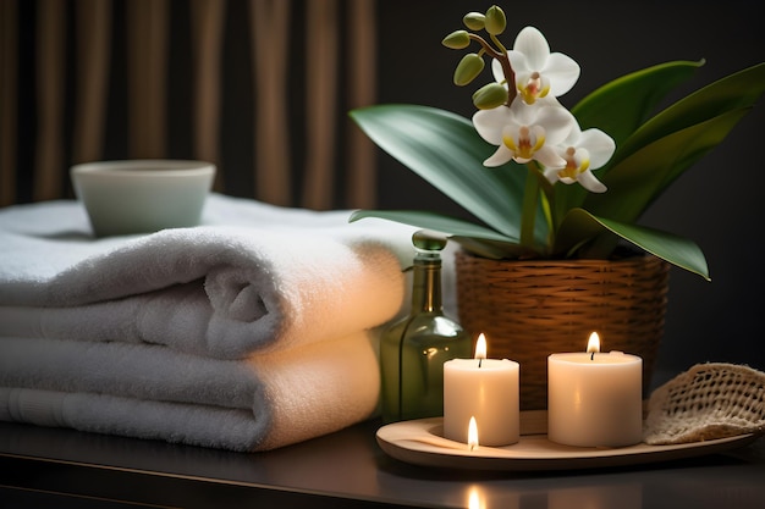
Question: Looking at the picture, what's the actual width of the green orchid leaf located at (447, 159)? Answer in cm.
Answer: 5.5 cm

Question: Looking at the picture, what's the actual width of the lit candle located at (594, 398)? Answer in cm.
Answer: 6.5 cm

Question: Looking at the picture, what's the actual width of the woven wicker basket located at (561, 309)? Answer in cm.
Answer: 14.9 cm

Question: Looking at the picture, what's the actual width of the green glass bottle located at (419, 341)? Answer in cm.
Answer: 6.2 cm

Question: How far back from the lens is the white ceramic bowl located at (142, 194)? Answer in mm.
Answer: 1433 mm

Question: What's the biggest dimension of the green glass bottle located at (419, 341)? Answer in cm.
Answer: 13.5 cm

